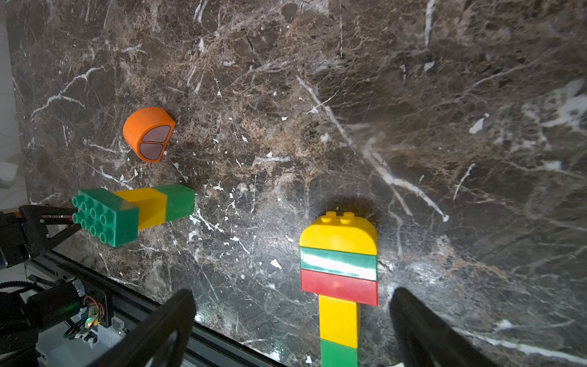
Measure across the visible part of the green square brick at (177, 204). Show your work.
Real size ≈ 4.0 cm
Edge pixels: (172, 184), (181, 217)
Size in pixels = sqrt((181 - 172)^2 + (217 - 184)^2) = 34 px
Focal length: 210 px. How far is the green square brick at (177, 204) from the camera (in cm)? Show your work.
Depth = focal length * real size / size in pixels = 210 * 4.0 / 34 = 24.7 cm
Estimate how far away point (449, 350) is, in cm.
6.2
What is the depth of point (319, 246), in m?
0.173
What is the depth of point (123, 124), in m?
0.317
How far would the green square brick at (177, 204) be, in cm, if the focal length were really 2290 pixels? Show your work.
Depth = focal length * real size / size in pixels = 2290 * 4.0 / 34 = 269.4 cm
